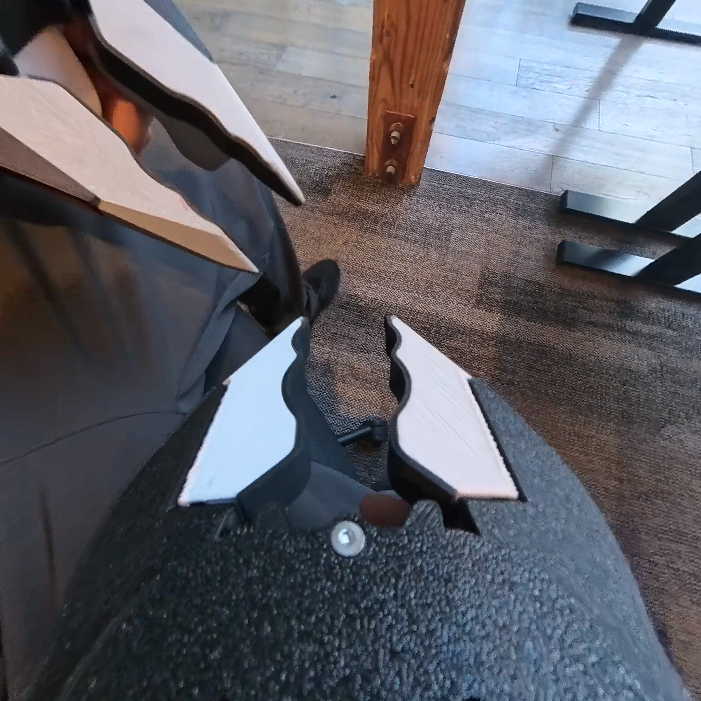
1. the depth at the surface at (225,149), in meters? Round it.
Roughly 0.14 meters.
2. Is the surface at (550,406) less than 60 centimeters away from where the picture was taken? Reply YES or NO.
NO.
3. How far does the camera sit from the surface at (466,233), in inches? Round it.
Maybe 36 inches.
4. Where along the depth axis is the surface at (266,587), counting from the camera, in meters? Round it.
0.05 meters or so.
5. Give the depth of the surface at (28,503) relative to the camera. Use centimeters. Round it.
The surface at (28,503) sits about 13 centimeters away.
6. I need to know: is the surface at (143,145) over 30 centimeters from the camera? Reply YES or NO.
NO.
